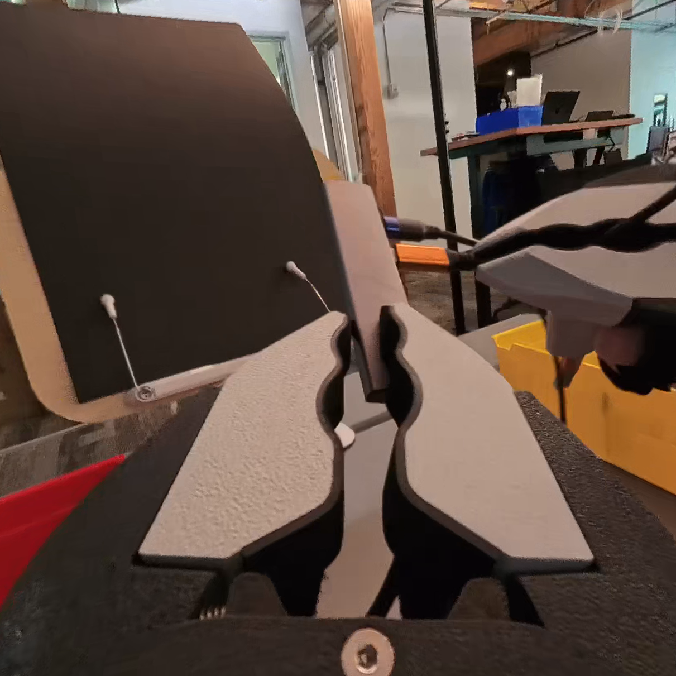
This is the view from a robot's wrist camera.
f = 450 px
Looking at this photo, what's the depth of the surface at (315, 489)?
around 73mm
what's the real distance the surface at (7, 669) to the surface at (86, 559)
around 13mm
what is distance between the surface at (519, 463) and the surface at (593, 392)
around 384mm
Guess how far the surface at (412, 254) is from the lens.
around 167mm
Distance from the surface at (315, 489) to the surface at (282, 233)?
around 442mm
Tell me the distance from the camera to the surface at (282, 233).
around 491mm
